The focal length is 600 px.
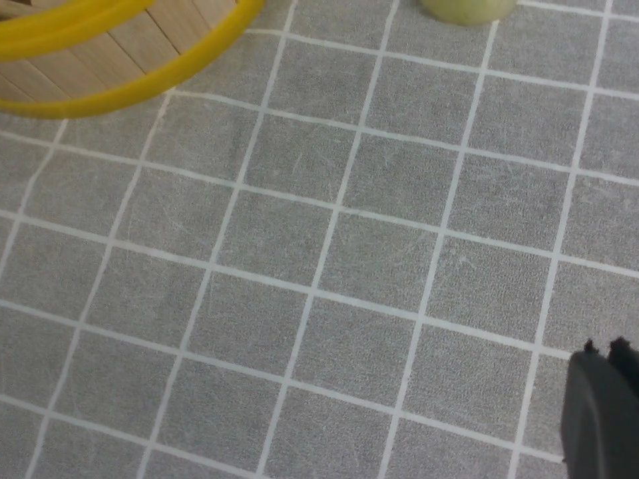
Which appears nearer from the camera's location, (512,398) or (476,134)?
(512,398)

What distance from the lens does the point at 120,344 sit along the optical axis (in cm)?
27.4

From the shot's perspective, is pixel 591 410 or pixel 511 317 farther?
pixel 511 317

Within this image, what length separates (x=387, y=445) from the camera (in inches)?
9.44

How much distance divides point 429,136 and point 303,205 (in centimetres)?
6.6

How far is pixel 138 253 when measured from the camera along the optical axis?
284 mm

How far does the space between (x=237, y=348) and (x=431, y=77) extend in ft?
0.50

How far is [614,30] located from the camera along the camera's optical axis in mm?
269

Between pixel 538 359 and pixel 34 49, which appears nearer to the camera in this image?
pixel 538 359

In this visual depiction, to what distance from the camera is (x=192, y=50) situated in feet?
0.96

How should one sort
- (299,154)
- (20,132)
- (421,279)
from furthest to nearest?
(20,132) → (299,154) → (421,279)

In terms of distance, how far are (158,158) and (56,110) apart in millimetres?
57

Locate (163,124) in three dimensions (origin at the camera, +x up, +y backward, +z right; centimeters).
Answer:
(5.5, -30.0, -7.5)

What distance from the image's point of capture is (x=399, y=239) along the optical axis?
0.26m

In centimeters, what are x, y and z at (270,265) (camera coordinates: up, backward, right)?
(-1.1, -27.1, -2.2)

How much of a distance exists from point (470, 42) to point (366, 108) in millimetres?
58

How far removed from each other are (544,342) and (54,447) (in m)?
0.21

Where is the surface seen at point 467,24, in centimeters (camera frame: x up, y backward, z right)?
(10.2, -28.3, 7.0)

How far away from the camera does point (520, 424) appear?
9.12 inches

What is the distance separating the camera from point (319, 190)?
0.28m

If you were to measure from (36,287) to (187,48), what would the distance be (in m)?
0.13

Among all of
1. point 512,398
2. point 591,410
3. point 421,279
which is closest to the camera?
point 591,410

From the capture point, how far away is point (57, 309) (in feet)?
0.93
